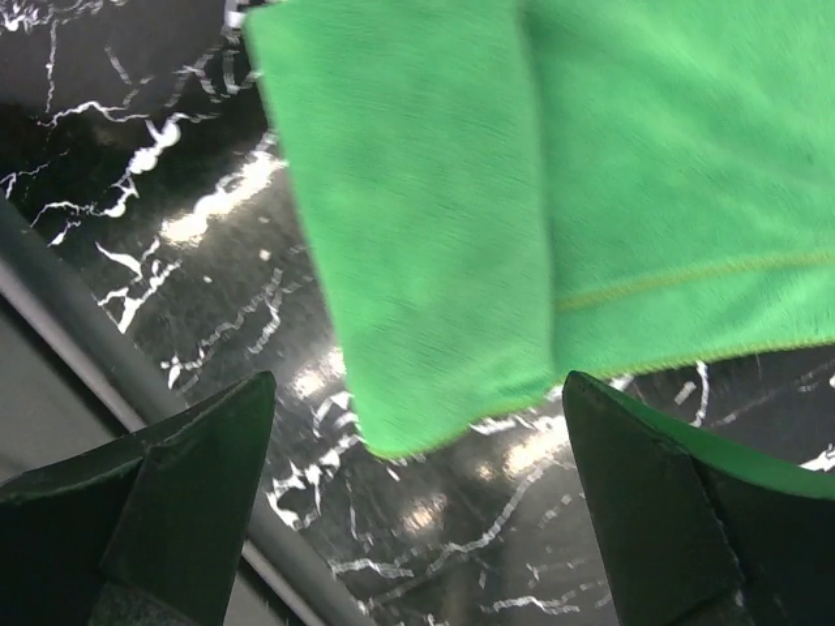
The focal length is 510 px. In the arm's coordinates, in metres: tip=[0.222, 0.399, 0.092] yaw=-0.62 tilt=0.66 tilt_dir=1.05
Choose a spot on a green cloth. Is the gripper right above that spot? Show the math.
Green cloth: pixel (512, 253)
Going straight down, the gripper lands at: (425, 349)
Offset right in the image: about 0.030 m
Offset up in the image: about 0.035 m
Image right, in the arm's axes = (cos(yaw), sin(yaw)) = (cos(-0.62), sin(-0.62)) = (0.814, -0.581)
Image up, in the arm's axes = (-sin(yaw), cos(yaw)) = (0.581, 0.814)
Move = offset right * image right + offset up * image up = 0.030 * (0.814, -0.581) + 0.035 * (0.581, 0.814) = (0.045, 0.011) m
Goal = tip + move = (0.222, 0.399) + (0.045, 0.011) = (0.267, 0.410) m
Length of the move = sqrt(0.045^2 + 0.011^2) = 0.046 m
Lined up (within 0.02 m)? 0.046 >= 0.02, so no
